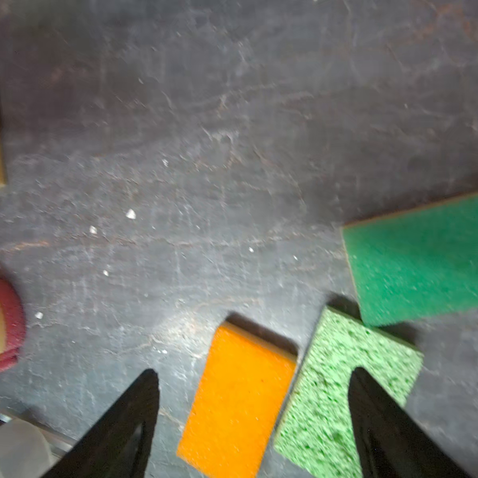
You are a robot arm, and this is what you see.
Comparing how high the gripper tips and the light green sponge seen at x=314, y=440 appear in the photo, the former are higher.
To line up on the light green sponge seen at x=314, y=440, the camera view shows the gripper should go down.
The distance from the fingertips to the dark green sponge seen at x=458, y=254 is 167 millimetres.
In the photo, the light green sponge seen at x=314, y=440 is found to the right of the gripper.
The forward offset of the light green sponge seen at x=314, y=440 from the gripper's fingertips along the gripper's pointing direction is 56 millimetres.
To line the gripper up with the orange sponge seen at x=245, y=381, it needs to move 4 millimetres left.
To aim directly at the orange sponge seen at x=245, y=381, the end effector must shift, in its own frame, down.
